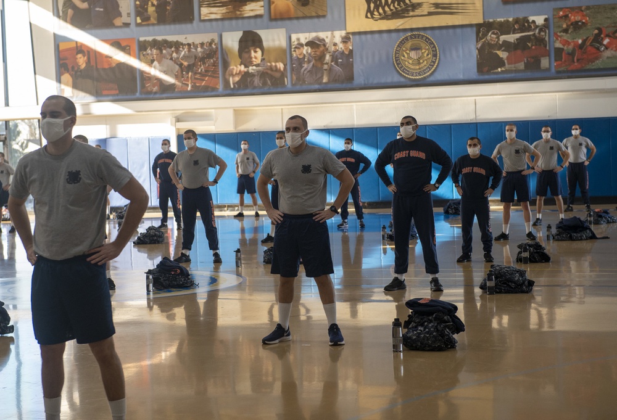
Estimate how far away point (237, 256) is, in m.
12.305
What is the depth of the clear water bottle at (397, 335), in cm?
641.0
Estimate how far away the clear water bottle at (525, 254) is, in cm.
1172.7
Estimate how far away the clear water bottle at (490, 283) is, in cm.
910.5
